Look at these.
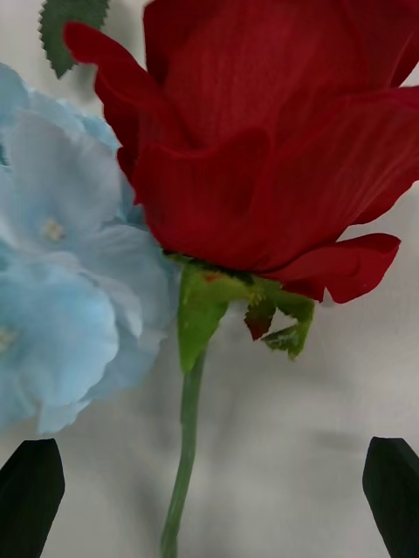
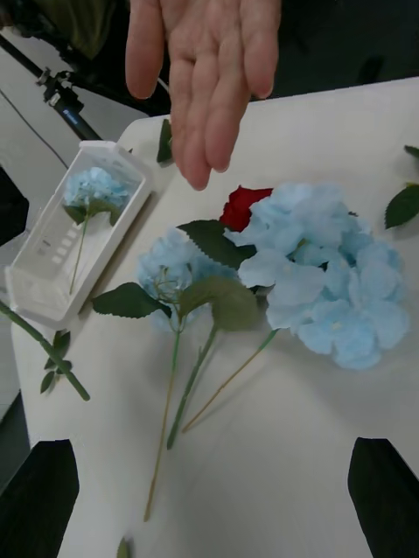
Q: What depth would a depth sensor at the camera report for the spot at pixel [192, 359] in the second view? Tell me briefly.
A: Roughly 41.9 centimetres from the viewpoint.
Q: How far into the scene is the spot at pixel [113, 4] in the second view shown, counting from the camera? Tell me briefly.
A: Roughly 139.9 centimetres from the viewpoint.
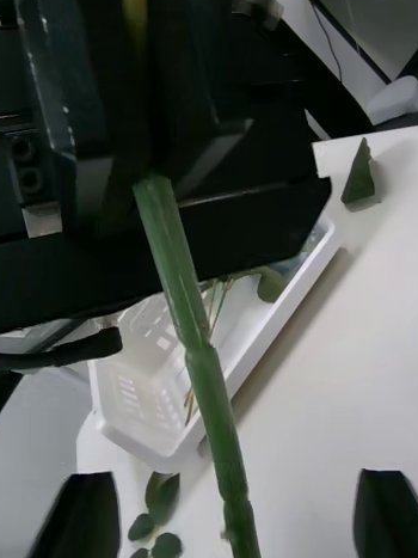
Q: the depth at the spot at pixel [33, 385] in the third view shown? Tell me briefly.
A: That's 220.5 centimetres.
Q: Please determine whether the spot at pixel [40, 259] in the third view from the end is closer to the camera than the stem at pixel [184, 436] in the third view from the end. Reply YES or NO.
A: YES
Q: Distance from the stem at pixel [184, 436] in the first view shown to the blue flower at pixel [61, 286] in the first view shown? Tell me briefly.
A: Somewhere around 8.0 centimetres.
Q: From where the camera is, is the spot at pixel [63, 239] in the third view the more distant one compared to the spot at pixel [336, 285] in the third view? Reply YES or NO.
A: NO
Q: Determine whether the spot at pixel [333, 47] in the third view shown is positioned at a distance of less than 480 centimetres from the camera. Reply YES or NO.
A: YES
